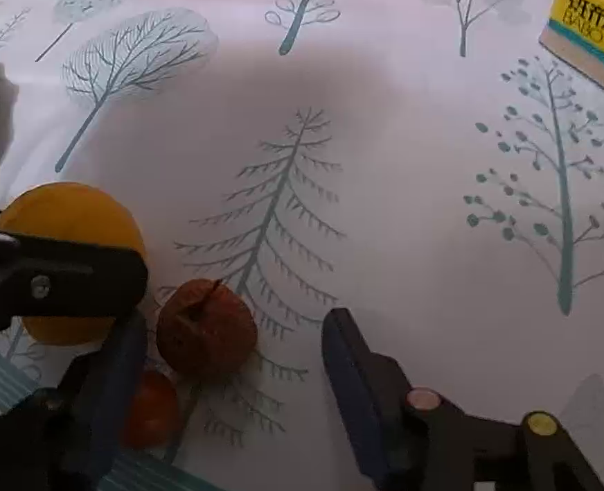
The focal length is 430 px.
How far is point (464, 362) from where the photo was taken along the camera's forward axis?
127mm

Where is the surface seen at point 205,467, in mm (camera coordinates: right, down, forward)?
(-28, 71, 119)

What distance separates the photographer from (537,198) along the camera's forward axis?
148 millimetres

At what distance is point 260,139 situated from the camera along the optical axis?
172 millimetres

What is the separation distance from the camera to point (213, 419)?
12.6 centimetres

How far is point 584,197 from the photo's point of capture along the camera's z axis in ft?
0.479

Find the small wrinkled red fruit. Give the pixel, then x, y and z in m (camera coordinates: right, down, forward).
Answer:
[206, 327], at (-0.025, 0.022, 0.110)

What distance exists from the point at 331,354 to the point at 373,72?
13.1 centimetres

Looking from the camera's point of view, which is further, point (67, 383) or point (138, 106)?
point (138, 106)

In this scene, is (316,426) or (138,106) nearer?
(316,426)

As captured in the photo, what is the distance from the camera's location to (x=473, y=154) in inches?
6.29

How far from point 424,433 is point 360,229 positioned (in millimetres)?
87

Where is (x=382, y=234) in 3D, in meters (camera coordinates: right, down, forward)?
(0.029, -0.003, 0.149)

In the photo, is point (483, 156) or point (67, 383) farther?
point (483, 156)

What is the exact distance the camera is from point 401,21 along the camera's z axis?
0.652 ft

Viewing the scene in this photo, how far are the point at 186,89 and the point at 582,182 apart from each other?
187 millimetres

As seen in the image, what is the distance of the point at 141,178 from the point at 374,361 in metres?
0.125

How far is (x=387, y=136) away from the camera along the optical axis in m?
0.167
